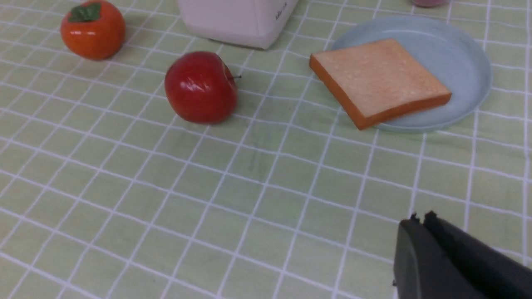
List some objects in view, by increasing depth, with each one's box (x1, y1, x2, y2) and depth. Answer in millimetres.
1. red apple: [165, 51, 237, 124], 401 mm
2. bread slice: [310, 39, 452, 130], 413 mm
3. white plastic container: [177, 0, 298, 49], 463 mm
4. light blue plate: [332, 16, 493, 132], 465 mm
5. orange persimmon: [60, 0, 126, 60], 512 mm

